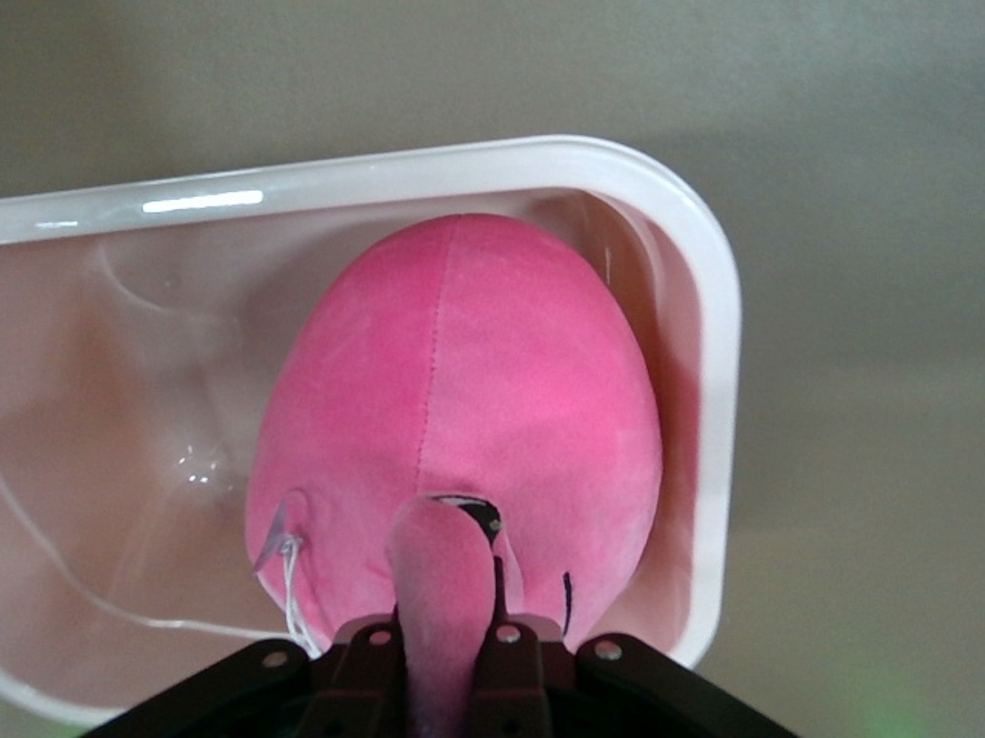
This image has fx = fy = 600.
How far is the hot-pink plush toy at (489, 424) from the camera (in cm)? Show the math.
Actual size ≈ 14.7 cm
Opposite edges: (309, 636), (606, 288)
Apparent size = √((606 − 309)² + (636 − 288)²) = 458 px
Distance from the camera = focal length × actual size / apparent size = 600 × 14.7 / 458 = 19.3 cm
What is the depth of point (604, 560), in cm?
17.8
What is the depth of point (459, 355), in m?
0.180
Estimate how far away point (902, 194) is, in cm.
29.6
